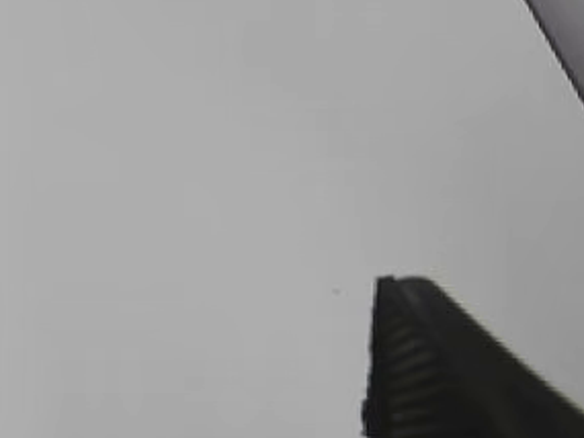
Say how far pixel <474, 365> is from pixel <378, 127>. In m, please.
0.359

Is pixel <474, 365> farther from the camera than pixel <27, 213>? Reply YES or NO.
NO

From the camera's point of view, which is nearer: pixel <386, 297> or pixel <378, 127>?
pixel <386, 297>

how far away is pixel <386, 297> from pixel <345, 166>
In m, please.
0.324

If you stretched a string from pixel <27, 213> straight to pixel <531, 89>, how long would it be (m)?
0.241

